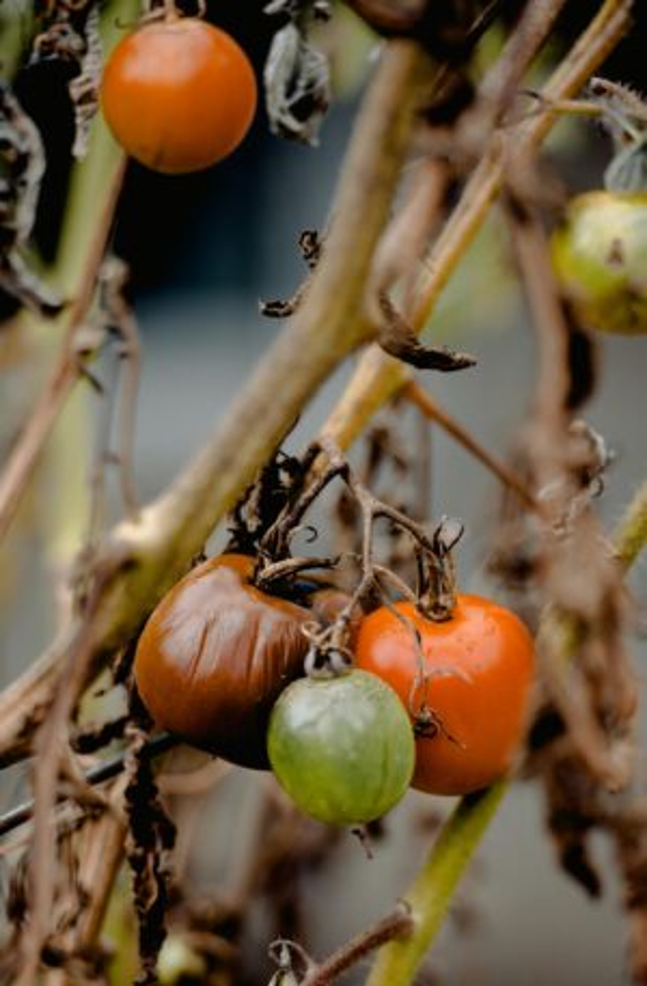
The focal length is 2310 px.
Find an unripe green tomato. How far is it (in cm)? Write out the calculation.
Position in the image: (341, 747)
Endpoints: (303, 678), (380, 814)
Size in the image = √((380 − 303)² + (814 − 678)²) = 156 px
Real size ≈ 3.0 cm
Depth = focal length × real size / size in the image = 2310 × 3.0 / 156 = 44.4 cm
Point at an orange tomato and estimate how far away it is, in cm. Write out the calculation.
Position in the image: (456, 687)
Endpoints: (408, 603), (492, 779)
Size in the image = √((492 − 408)² + (779 − 603)²) = 195 px
Real size ≈ 4.1 cm
Depth = focal length × real size / size in the image = 2310 × 4.1 / 195 = 48.6 cm
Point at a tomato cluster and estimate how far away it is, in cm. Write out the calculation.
Position in the image: (350, 715)
Endpoints: (139, 659), (522, 723)
Size in the image = √((522 − 139)² + (723 − 659)²) = 388 px
Real size ≈ 7.7 cm
Depth = focal length × real size / size in the image = 2310 × 7.7 / 388 = 45.8 cm
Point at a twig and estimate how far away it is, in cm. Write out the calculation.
Position in the image: (471, 443)
Endpoints: (406, 385), (542, 512)
Size in the image = √((542 − 406)² + (512 − 385)²) = 186 px
Real size ≈ 4.4 cm
Depth = focal length × real size / size in the image = 2310 × 4.4 / 186 = 54.6 cm
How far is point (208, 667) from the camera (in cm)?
45.2
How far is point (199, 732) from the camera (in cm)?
45.3
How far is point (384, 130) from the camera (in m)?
0.369
